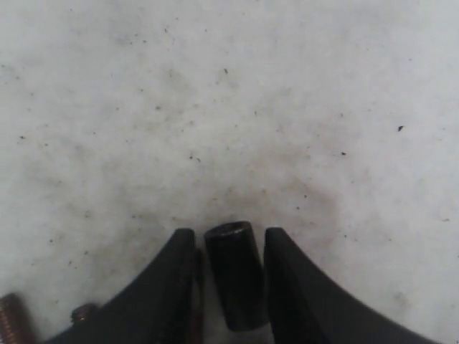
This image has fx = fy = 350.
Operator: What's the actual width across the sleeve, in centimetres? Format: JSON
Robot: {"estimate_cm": 1.6}
